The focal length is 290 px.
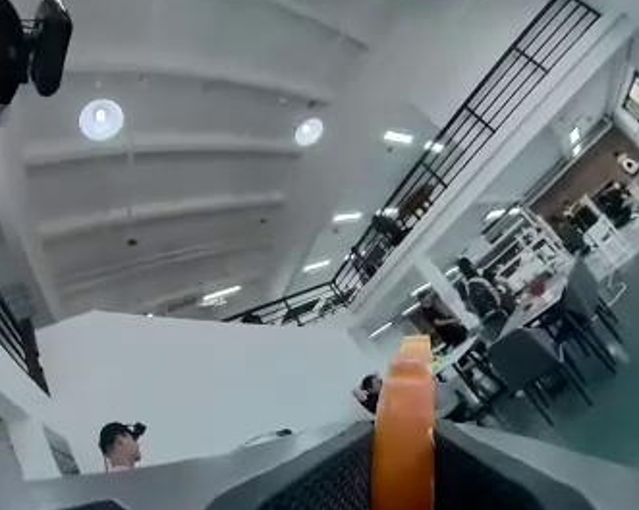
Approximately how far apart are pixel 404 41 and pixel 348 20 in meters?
1.16

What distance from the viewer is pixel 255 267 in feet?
29.07

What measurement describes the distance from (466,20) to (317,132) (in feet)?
10.71

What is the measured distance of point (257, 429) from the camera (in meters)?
2.97

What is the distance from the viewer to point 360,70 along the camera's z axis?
5.57m

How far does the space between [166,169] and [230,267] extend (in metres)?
3.50

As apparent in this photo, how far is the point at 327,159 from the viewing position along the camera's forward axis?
7.03 meters

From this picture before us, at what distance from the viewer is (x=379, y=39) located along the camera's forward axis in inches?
195.12

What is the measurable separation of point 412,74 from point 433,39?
29.52 inches

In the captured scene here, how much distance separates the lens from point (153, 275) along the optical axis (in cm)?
691.8

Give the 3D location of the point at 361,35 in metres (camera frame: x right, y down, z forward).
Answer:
(0.564, -4.086, 4.783)

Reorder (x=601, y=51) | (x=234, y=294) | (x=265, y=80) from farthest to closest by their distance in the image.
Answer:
(x=234, y=294) > (x=265, y=80) > (x=601, y=51)

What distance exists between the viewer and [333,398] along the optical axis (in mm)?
3673

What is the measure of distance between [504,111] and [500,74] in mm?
638

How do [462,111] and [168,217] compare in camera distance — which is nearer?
[462,111]

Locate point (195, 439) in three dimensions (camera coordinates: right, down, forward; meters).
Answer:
(-1.323, 1.774, 2.621)

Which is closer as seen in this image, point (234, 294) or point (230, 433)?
point (230, 433)

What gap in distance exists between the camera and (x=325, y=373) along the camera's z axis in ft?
12.88

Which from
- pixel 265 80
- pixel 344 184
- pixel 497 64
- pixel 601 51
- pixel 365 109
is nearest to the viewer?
pixel 601 51

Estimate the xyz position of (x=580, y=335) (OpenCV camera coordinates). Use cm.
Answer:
(179.1, 55.2, 145.3)

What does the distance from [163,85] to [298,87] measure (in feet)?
7.66

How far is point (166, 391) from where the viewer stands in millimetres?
2876

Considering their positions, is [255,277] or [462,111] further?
[255,277]
